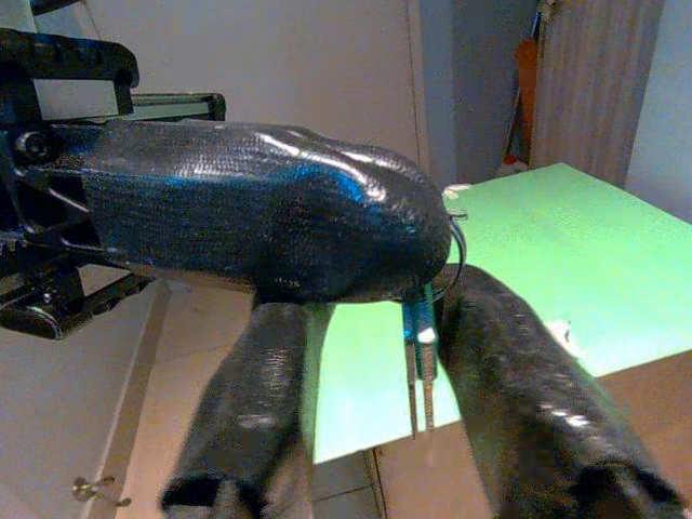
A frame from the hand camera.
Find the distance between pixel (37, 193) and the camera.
9.2cm.
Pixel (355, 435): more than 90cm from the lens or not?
No.
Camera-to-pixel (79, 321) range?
9.9cm.
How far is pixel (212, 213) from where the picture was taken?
8.1cm.
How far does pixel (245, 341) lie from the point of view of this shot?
7.3cm.
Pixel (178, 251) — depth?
8.5cm.
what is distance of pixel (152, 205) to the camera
8.2cm.
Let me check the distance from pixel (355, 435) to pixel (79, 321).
36.1cm.
